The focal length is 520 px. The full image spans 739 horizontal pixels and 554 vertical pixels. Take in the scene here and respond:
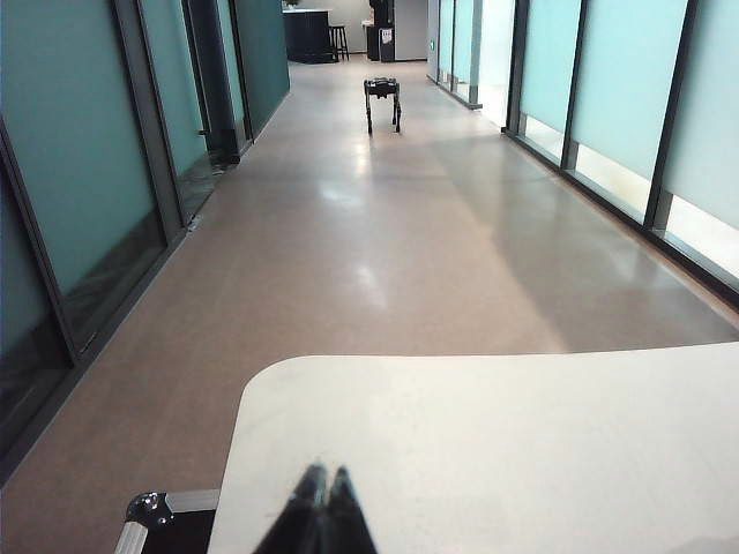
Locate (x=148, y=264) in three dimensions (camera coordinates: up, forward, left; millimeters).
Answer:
(63, 2415, 1060)

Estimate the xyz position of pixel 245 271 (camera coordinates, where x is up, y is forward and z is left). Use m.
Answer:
(0.032, 2.425, 0.620)

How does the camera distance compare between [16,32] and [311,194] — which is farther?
[311,194]

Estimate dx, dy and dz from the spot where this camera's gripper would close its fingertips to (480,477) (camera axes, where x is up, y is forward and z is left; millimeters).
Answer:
(-83, 224, -71)

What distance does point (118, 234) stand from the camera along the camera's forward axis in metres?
2.164

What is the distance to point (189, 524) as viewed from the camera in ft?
1.959

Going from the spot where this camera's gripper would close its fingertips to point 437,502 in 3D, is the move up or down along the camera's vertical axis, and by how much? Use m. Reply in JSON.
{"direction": "down", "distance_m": 0.091}

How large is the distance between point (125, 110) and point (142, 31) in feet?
1.606

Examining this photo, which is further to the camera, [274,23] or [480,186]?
[274,23]

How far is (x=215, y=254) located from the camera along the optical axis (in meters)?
2.606

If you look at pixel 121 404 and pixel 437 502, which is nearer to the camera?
pixel 437 502

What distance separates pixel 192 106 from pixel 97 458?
2.492m

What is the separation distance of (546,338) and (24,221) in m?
1.680

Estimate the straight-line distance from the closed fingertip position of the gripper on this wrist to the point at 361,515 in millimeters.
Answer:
223

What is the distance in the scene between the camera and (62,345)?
1.707 m

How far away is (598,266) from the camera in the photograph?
2.341m

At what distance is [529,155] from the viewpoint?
4.181 m

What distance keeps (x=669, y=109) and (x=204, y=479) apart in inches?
95.68

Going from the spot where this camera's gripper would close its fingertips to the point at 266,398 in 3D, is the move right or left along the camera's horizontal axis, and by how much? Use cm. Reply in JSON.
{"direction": "left", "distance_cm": 7.5}

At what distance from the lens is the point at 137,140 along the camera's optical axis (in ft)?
7.872

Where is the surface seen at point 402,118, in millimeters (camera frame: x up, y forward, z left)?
(1665, 5441, -239)

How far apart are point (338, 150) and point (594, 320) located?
308.9cm

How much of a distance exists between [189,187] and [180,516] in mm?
2803

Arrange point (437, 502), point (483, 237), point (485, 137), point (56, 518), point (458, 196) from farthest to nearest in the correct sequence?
point (485, 137) → point (458, 196) → point (483, 237) → point (56, 518) → point (437, 502)

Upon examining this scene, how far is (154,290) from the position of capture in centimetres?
228.7

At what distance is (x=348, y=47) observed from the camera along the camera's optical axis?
7.532 metres

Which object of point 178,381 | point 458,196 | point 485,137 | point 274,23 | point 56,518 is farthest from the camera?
point 274,23
